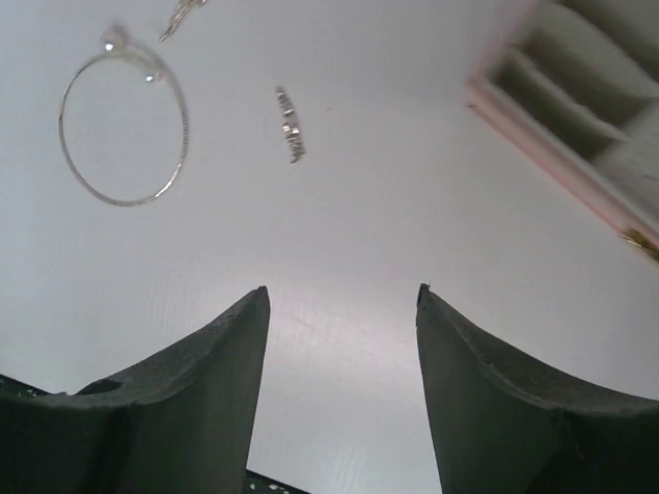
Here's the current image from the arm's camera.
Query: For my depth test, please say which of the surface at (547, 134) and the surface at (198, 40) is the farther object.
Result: surface at (198, 40)
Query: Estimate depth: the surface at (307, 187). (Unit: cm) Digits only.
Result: 29.8
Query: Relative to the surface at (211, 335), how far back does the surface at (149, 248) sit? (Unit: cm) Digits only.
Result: 23.8
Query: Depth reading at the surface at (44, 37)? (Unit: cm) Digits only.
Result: 33.4
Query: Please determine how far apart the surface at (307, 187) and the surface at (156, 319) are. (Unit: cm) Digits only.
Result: 16.3
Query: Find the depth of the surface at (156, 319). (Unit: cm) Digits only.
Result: 35.2
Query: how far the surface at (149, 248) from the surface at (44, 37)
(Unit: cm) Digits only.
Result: 17.2
